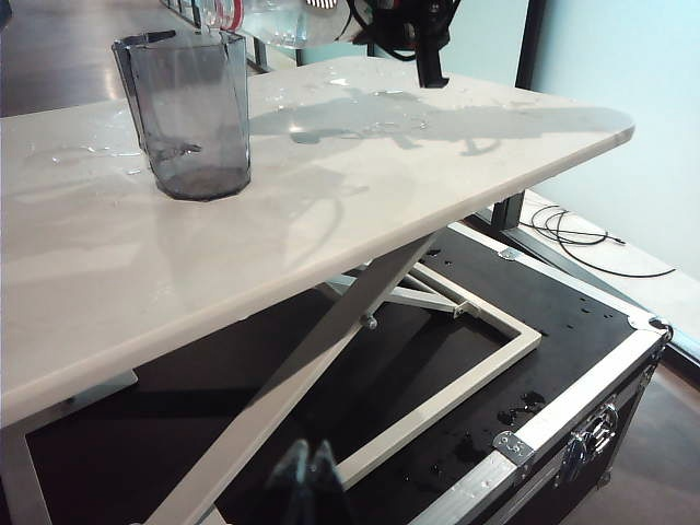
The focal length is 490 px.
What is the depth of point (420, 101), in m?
0.59
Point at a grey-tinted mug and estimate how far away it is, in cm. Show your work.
Location: (191, 115)
Endpoints: (177, 33), (188, 199)
Apparent size = sqrt((188 - 177)^2 + (199 - 33)^2) = 166 px
Physical size ≈ 11.3 cm
Distance = focal length * physical size / apparent size = 490 * 11.3 / 166 = 33.4 cm
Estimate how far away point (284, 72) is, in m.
0.72
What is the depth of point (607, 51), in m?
1.30
